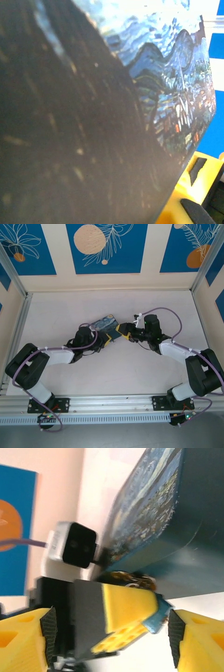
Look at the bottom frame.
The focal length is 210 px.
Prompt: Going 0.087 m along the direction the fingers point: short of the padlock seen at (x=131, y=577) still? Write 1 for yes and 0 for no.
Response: 0

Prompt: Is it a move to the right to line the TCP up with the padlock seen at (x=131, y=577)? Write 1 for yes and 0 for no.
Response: 1

